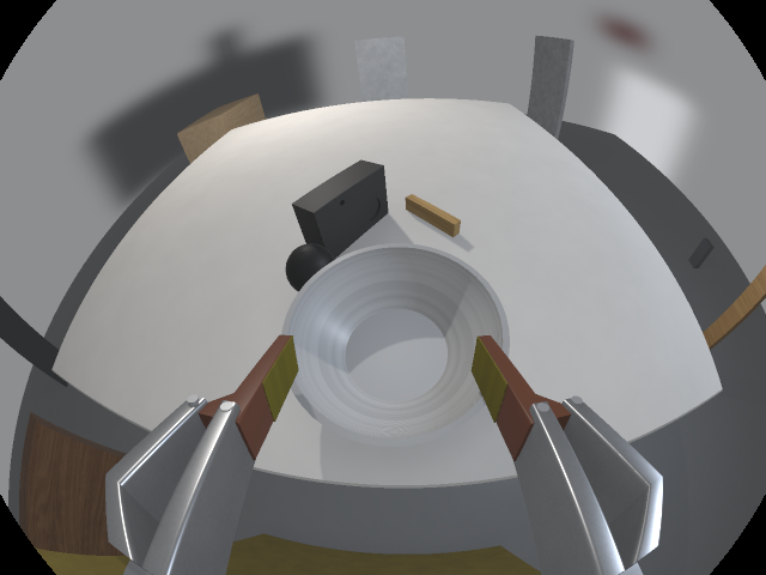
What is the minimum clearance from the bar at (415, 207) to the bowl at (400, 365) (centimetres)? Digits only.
7.1
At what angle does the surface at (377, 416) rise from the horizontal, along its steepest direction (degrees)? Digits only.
48
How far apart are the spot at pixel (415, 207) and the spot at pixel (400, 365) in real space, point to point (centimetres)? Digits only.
17.2
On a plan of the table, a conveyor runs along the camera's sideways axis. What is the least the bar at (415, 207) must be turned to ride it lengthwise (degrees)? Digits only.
50
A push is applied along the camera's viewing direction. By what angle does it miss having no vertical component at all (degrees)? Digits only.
51
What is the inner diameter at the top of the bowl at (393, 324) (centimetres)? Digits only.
12.9
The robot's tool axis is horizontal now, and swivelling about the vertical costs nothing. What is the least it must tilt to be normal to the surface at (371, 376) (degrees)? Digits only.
90
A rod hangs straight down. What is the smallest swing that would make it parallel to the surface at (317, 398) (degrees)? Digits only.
30
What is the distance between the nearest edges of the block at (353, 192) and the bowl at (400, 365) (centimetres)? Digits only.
4.3
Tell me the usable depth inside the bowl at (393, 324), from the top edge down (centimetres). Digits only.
3.7
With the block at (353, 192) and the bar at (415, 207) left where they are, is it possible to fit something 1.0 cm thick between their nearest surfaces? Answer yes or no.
yes
